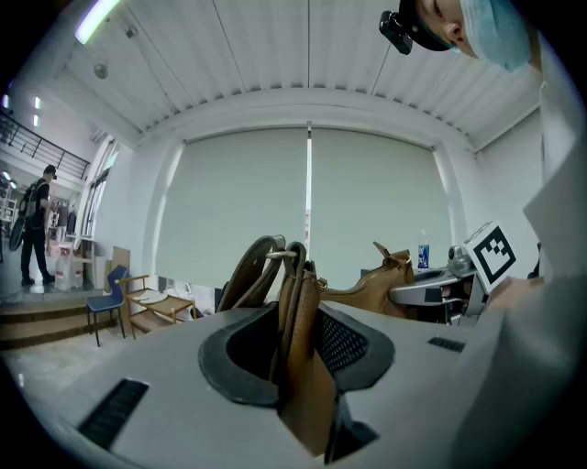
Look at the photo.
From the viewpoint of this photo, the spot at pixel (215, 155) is 1.40m away.
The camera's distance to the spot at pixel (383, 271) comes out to 0.20m.
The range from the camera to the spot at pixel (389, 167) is 1.28m.
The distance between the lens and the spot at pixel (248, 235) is 1.25m.
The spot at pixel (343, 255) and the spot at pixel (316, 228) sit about 0.33m from each other.
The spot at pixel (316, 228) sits 1.22m from the camera.
